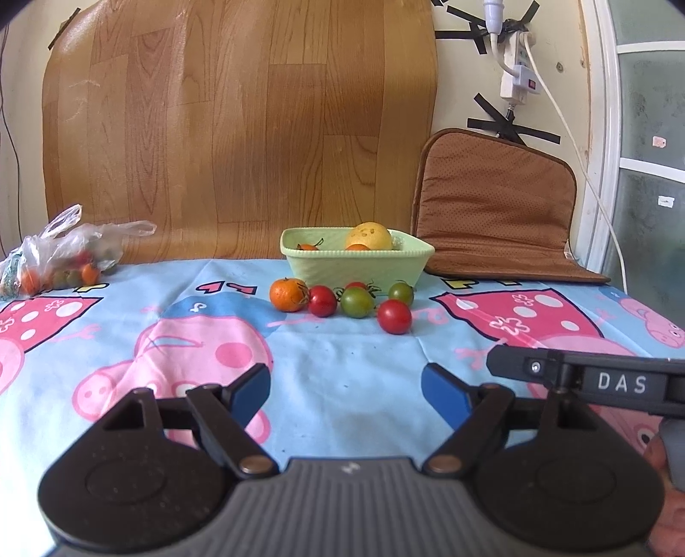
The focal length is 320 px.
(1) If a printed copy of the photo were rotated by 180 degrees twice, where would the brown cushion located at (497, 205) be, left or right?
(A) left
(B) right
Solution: (B) right
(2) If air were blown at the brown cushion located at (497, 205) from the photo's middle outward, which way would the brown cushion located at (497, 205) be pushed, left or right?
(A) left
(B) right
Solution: (B) right
